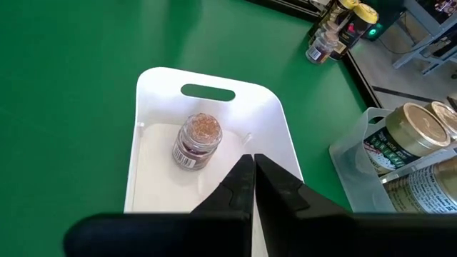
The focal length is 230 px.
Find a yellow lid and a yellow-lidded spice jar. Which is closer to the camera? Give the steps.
Yellow lid: pixel (364, 11), depth: about 43.3 cm
Yellow-lidded spice jar: pixel (413, 135), depth: about 24.4 cm
Compare the depths: 24.4 < 43.3
Closer to the camera: yellow-lidded spice jar
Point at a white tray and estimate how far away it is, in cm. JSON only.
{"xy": [167, 189], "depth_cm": 23.0}
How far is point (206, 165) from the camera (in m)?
0.258
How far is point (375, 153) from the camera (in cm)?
27.8
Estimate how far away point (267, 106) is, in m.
0.243
